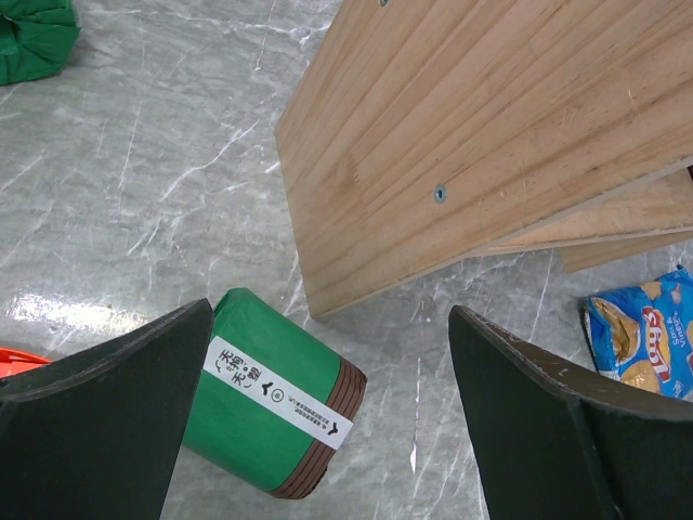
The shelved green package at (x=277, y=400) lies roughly five inches from the fingertips.
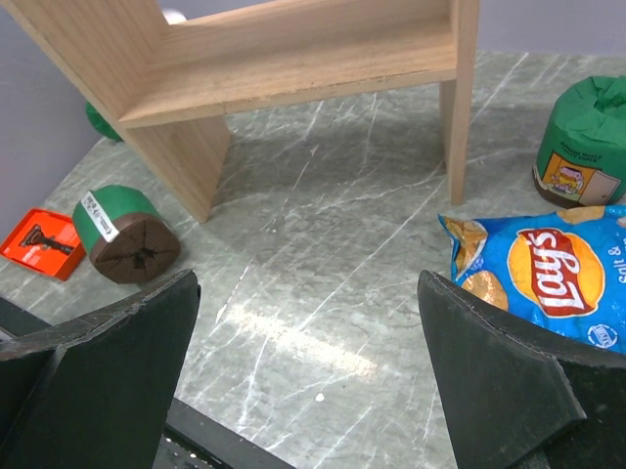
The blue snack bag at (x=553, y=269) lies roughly fourteen inches from the fingertips.
